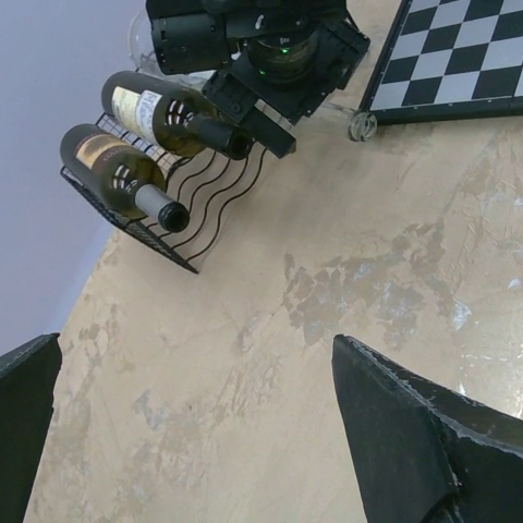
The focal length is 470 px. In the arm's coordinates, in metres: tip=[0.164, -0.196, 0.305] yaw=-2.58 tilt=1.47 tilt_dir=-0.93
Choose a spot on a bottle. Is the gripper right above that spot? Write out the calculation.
Bottle: at (112, 168)
Going straight down, the gripper lands at: (451, 480)
Offset right in the picture: about -0.219 m
Offset up in the picture: about 0.308 m
Picture right, in the arm's axes = (cos(yaw), sin(yaw)) = (cos(-2.58), sin(-2.58)) = (-0.846, -0.533)
Picture up, in the arm's axes = (-sin(yaw), cos(yaw)) = (0.533, -0.846)
Move = offset right * picture right + offset up * picture up = -0.219 * (-0.846, -0.533) + 0.308 * (0.533, -0.846) = (0.349, -0.144) m
Goal = tip + move = (0.164, -0.196) + (0.349, -0.144) = (0.513, -0.340) m
Distance to move = sqrt(0.349^2 + (-0.144)^2) = 0.378 m
Lined up (within 0.02 m)? 0.378 >= 0.02, so no
